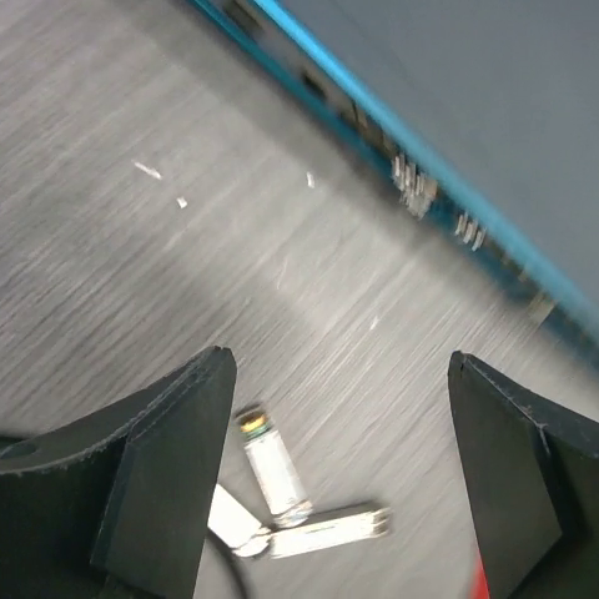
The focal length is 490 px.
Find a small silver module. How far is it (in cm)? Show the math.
Location: (277, 477)
Endpoints: (256, 474), (289, 460)
Size in pixels = √((289 - 256)² + (474 - 460)²) = 36 px
Physical size ≈ 1.6 cm
Depth = focal length · physical size / size in pixels = 490 · 1.6 / 36 = 21.8 cm
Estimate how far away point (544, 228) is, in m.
0.219
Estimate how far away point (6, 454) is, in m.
0.073
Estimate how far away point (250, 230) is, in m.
0.211
